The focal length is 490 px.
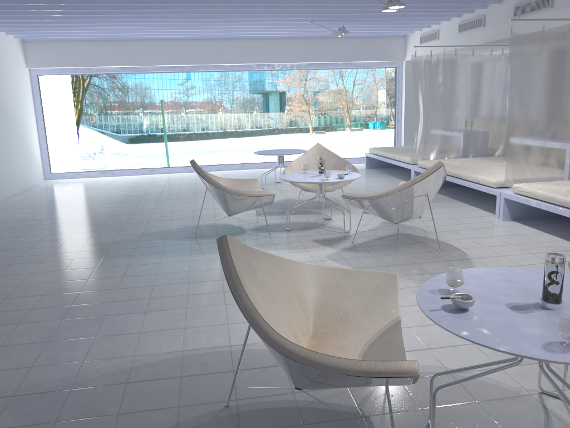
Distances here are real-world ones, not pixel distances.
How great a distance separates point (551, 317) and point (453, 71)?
611cm

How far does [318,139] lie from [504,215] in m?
6.87

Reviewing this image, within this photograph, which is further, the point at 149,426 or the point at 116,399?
the point at 116,399

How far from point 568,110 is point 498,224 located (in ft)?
4.53

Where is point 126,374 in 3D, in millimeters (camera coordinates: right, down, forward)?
(-769, 777, 2389)

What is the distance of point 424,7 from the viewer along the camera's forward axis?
266 inches

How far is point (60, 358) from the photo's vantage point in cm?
257

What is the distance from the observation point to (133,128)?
10.9 meters

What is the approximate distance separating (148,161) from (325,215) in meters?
6.58

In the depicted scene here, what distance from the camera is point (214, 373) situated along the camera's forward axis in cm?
238

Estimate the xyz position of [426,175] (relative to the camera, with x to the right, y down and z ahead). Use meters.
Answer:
(1.15, -0.31, 3.99)

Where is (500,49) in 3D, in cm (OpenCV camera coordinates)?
(353, -269, 809)

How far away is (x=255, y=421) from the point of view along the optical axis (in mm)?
2005

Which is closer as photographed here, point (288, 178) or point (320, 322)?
point (320, 322)

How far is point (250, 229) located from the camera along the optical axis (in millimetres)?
5098

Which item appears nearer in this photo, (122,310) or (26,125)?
(122,310)

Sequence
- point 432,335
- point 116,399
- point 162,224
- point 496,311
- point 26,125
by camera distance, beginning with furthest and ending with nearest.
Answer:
point 26,125 → point 162,224 → point 432,335 → point 116,399 → point 496,311

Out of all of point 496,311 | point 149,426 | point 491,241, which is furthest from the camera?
point 491,241

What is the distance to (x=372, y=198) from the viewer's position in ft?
13.4

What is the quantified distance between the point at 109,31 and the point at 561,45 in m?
6.60

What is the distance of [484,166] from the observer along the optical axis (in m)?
6.24

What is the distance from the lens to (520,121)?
4976mm

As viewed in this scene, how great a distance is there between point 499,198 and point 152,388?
163 inches
